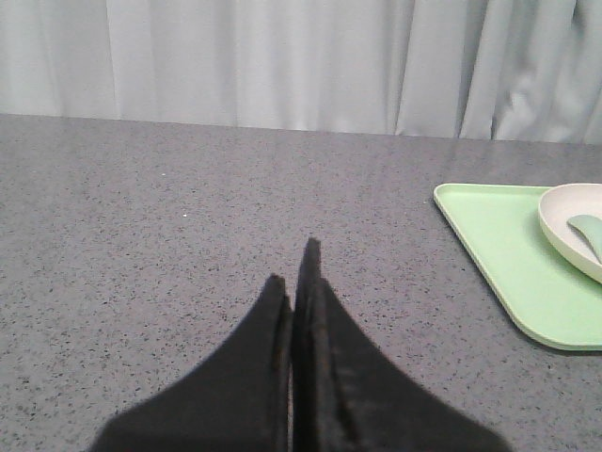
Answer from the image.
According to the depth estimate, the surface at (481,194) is 57.4 centimeters from the camera.
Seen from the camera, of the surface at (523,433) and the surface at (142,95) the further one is the surface at (142,95).
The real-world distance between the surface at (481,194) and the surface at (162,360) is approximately 42.4 centimeters.
